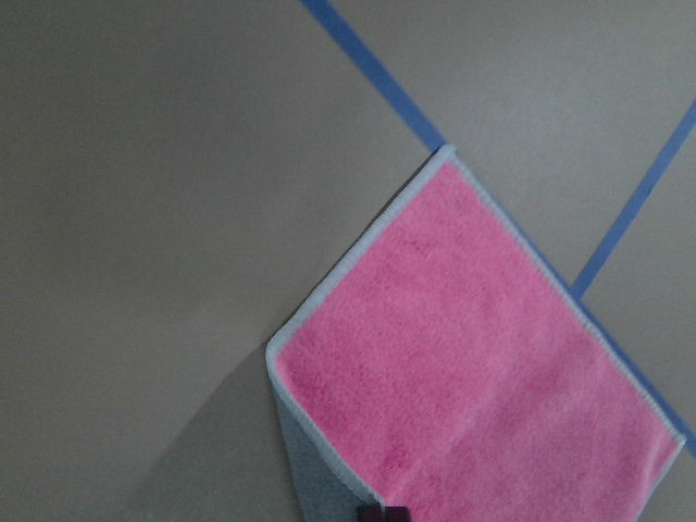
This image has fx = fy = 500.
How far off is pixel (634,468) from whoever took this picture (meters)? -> 0.285m
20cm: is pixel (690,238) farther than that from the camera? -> Yes
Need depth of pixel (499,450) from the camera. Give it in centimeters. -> 25.3cm
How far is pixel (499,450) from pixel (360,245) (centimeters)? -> 12.8cm
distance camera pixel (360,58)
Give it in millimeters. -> 220mm
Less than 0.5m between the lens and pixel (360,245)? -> Yes
